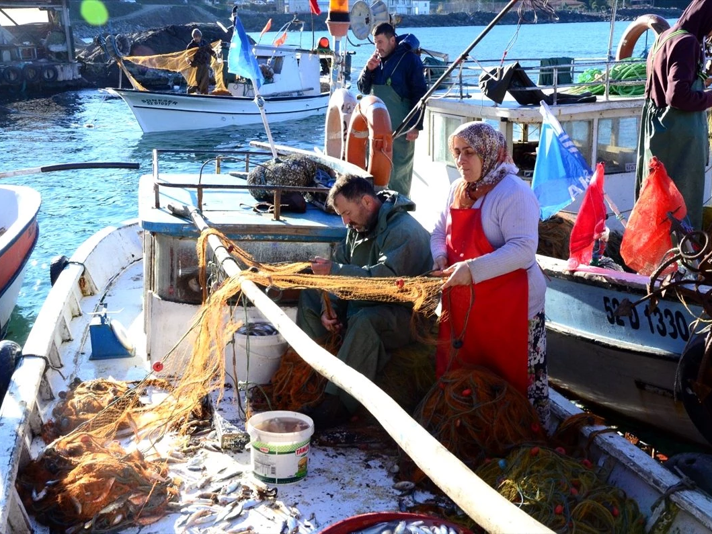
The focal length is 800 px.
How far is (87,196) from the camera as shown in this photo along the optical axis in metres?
18.8

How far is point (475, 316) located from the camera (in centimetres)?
432

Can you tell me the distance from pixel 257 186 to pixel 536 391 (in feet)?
7.05

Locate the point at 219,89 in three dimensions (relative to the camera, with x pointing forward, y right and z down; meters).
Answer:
(28.94, -4.92, -6.41)

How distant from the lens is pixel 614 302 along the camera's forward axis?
653 cm

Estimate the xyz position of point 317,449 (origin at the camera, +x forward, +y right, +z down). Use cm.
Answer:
(460, -22, 104)

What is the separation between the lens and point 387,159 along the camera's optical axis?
21.9ft

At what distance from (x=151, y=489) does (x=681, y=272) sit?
3.86m

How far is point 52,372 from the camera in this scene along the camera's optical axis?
560cm

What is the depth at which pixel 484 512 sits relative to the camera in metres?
2.18

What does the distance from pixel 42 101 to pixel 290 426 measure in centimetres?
3853

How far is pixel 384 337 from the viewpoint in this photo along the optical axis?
15.5 feet

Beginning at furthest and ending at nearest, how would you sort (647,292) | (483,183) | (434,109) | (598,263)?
1. (434,109)
2. (598,263)
3. (647,292)
4. (483,183)

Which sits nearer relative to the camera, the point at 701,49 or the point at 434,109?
the point at 701,49

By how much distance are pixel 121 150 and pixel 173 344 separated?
22263 millimetres

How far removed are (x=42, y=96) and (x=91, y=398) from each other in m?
39.3

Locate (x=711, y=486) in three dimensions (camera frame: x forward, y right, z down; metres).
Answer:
(4.09, 1.80, 1.11)

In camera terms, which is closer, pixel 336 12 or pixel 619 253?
pixel 619 253

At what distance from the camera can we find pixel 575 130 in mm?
8247

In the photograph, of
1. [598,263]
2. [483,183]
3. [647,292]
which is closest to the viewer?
[483,183]

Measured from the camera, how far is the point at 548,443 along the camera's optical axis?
434 cm

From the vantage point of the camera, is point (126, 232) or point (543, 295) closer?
point (543, 295)

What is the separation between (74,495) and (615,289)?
14.3 feet
